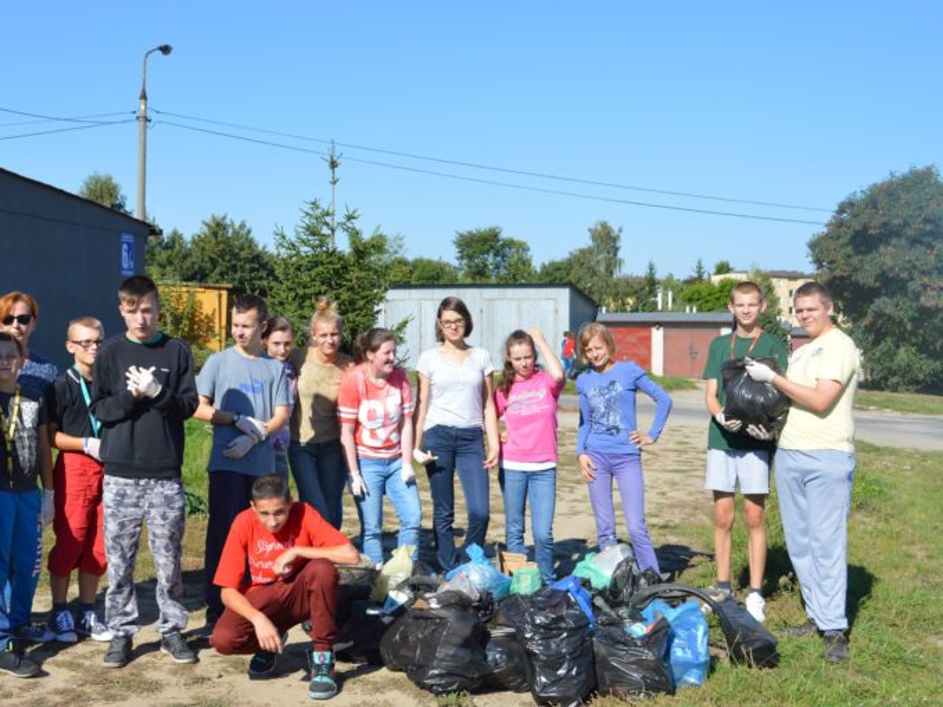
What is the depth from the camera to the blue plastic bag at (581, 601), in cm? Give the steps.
Opposite edges: (554, 581), (595, 622)
Physical size across the line of sight: about 30.2 cm
Size in the image = sqrt((595 - 554)^2 + (622 - 581)^2) = 58 px
Focal length: about 970 px
Distance = focal length * physical size / size in the image = 970 * 30.2 / 58 = 505.1 cm
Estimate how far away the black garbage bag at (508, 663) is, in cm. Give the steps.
Opposite edges: (505, 626), (510, 691)
Physical size across the line of sight: about 31.1 cm
Size in the image = sqrt((510 - 505)^2 + (691 - 626)^2) = 65 px
Distance = focal length * physical size / size in the image = 970 * 31.1 / 65 = 464.1 cm
